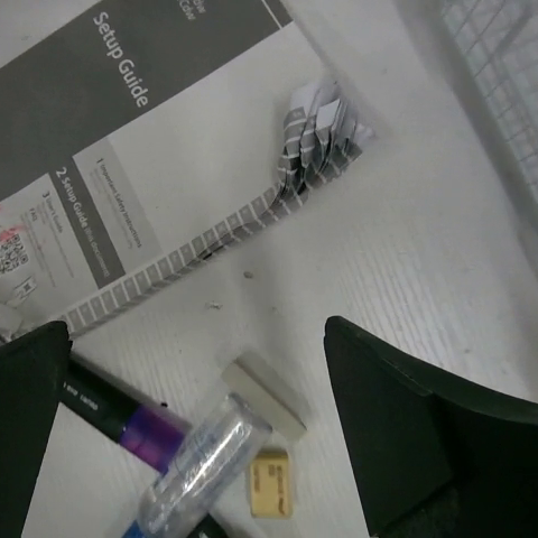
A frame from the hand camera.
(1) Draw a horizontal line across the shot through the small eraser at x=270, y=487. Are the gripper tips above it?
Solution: Yes.
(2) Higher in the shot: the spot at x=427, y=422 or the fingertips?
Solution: The fingertips are higher in the shot.
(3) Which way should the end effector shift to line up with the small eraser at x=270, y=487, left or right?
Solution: That's right.
